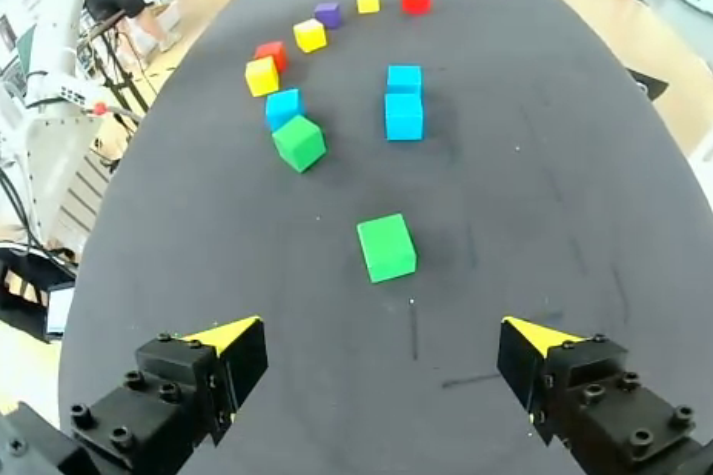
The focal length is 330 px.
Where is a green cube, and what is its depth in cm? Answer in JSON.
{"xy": [386, 242], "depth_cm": 19.6}
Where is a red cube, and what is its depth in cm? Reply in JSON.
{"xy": [417, 0], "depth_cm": 39.6}
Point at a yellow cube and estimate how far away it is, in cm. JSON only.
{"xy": [311, 34], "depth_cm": 35.3}
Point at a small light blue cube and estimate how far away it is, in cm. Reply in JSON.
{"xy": [283, 105], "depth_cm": 26.7}
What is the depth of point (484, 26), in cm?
39.2
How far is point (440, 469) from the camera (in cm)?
14.7
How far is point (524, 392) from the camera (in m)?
0.080
